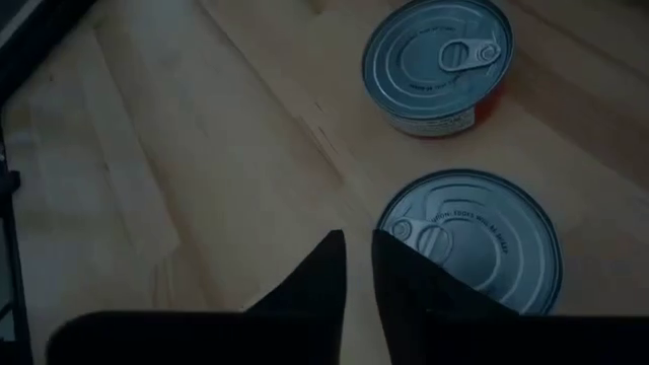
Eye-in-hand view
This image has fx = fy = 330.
Query: lateral offset of the tin at [438, 55] from the end effector's fingertips.
Result: Centering the tool tip on the tin at [438, 55] calls for a sideways translation of 5.5 centimeters right.
Query: Checking: how far is the tin at [438, 55] from my camera right now?
Result: The camera depth at the tin at [438, 55] is 19.5 centimeters.
Query: by how far is the tin at [438, 55] above or below the gripper axis in the wrist cam image
Result: According to the wrist camera, the tin at [438, 55] sits relative to the claw's center line at 5.9 centimeters up.
